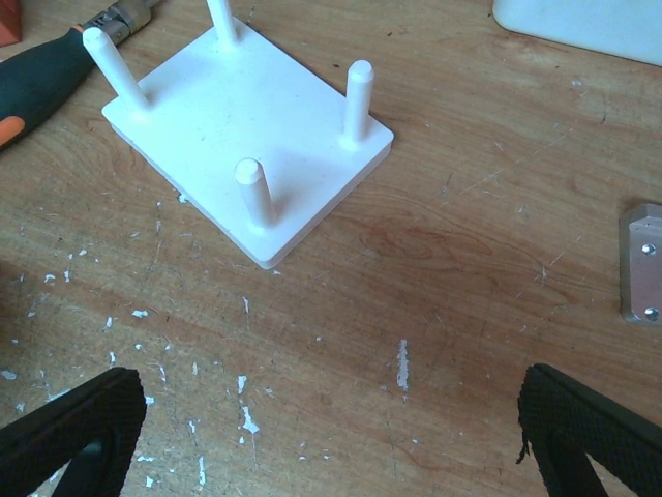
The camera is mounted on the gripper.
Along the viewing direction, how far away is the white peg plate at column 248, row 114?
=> 266 millimetres
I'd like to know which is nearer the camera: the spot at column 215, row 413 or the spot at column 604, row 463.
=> the spot at column 604, row 463
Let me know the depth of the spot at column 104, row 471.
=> 82 millimetres
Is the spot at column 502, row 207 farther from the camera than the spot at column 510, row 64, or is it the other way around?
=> the spot at column 510, row 64
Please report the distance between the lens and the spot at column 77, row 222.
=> 255 millimetres
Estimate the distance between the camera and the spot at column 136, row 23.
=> 300 millimetres
